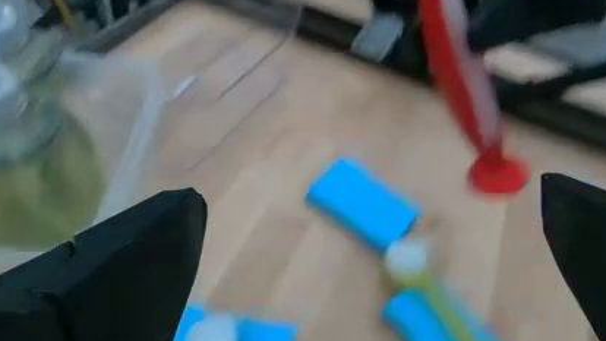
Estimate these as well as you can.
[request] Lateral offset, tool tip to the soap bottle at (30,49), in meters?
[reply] The off-center distance of the soap bottle at (30,49) from the gripper centerline is 0.21 m to the left.
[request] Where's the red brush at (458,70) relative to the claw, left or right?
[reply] Relative to the gripper, the red brush at (458,70) is on the right.
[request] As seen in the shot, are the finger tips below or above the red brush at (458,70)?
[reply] In the shot, the finger tips are below the red brush at (458,70).
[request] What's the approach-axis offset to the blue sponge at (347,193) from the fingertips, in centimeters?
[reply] The forward offset of the blue sponge at (347,193) from the gripper's fingertips along the tool axis is 34 cm.
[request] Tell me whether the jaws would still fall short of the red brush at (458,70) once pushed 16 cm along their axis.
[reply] no
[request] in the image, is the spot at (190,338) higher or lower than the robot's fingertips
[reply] In the image, the spot at (190,338) appears lower than the robot's fingertips.
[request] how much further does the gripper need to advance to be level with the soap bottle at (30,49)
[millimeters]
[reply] The soap bottle at (30,49) lies ahead of the gripper tips, along the gripper axis, by 212 mm.
